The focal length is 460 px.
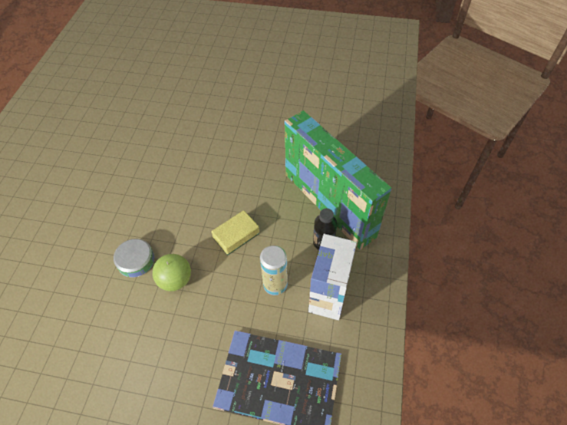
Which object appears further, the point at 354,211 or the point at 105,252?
the point at 105,252

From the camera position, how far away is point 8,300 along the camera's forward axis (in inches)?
40.31

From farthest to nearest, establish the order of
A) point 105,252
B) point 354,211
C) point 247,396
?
point 105,252
point 354,211
point 247,396

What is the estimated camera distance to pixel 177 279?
98.1 centimetres

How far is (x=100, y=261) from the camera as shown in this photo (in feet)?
3.52

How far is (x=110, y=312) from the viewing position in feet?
3.29

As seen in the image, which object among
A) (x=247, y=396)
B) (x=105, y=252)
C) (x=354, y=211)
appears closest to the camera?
(x=247, y=396)

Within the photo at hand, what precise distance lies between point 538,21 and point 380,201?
3.927ft

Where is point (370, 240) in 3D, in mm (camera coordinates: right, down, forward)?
(203, 65, 1081)

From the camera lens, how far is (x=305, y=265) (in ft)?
3.48

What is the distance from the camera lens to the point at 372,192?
92.7cm

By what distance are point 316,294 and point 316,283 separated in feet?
0.17

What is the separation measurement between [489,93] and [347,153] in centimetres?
101.7

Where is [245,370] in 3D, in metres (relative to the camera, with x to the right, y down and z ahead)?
(-0.074, 0.313, 0.921)

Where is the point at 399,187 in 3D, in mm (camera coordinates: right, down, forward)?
(294, -63, 1178)

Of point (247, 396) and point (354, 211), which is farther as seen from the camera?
point (354, 211)

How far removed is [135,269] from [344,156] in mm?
517

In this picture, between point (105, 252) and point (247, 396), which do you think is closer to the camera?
point (247, 396)

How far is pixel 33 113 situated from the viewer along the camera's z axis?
1347 millimetres

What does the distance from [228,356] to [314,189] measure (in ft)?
1.40

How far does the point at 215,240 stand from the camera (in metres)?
1.09

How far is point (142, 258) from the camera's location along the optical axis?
1036mm

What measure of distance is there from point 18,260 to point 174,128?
518mm
